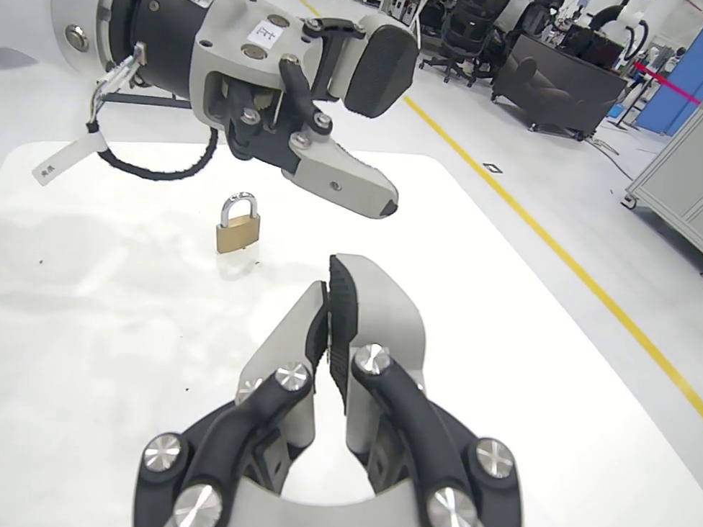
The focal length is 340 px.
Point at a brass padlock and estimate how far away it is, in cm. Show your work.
Pixel: (238, 232)
Edges: (220, 222), (259, 222)
Size in the image = 259 - 220 = 39 px
True size ~ 3.9 cm
Distance from the camera = focal length * true size / size in the image = 340 * 3.9 / 39 = 34.0 cm
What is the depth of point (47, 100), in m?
1.710
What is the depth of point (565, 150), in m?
3.036
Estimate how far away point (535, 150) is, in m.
2.827
